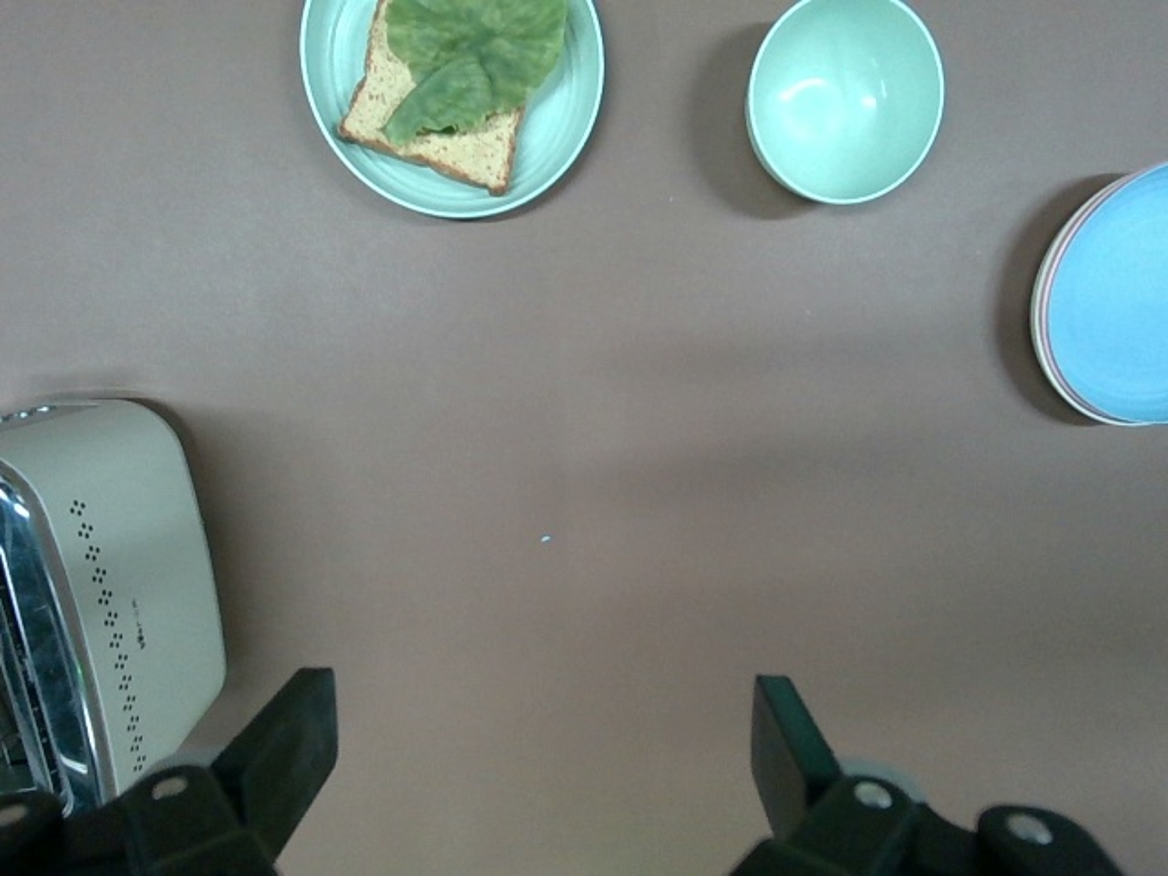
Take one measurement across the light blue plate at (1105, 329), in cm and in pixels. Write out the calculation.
Actual size ≈ 16.5 cm
Opposite edges: (1105, 199), (1105, 415)
Apparent size = 415 - 199 = 216 px
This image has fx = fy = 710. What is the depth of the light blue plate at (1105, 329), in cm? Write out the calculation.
Depth = focal length × actual size / apparent size = 710 × 16.5 / 216 = 54.2 cm
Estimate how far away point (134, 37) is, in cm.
46.4
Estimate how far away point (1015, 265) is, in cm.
55.1
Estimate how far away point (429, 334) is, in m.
0.519
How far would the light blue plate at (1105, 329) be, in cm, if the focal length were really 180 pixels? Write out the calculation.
Depth = focal length × actual size / apparent size = 180 × 16.5 / 216 = 13.8 cm
